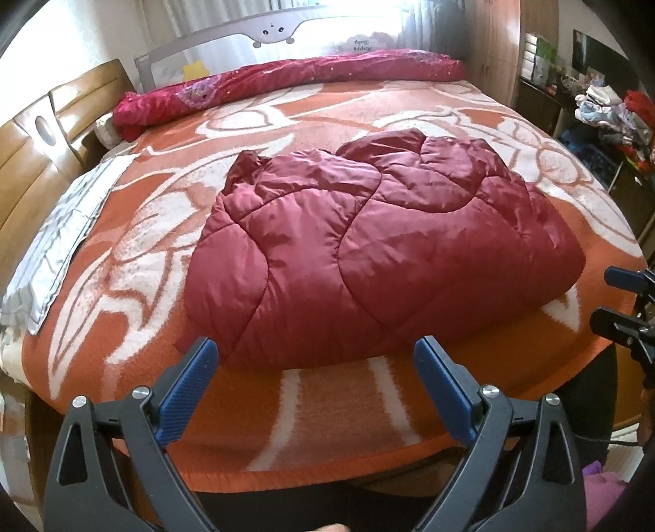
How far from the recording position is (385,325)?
0.614ft

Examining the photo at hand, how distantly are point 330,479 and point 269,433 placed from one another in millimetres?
97

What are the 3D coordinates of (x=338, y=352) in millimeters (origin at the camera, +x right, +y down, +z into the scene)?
(19, 67, 192)

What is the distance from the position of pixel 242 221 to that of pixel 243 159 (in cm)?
13.6

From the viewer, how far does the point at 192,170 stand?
549 millimetres

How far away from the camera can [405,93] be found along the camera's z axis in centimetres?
74.0

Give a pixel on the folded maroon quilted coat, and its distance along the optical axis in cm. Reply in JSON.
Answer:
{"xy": [380, 262], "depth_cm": 19.4}

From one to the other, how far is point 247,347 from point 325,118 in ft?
2.16

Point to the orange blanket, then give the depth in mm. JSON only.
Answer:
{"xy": [327, 434], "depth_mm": 223}

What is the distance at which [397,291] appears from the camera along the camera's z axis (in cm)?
18.6

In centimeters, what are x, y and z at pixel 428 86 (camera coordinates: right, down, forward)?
(50.2, -80.6, 82.0)

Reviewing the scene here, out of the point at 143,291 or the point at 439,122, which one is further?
the point at 439,122

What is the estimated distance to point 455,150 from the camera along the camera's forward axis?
0.30 meters

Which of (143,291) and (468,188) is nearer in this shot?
(468,188)

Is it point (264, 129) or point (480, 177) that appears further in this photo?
point (264, 129)

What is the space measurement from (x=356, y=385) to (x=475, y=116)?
886 millimetres

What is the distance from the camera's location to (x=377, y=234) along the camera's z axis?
0.686 ft

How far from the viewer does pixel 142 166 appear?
63.3 centimetres

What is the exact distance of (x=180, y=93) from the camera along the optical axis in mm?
836
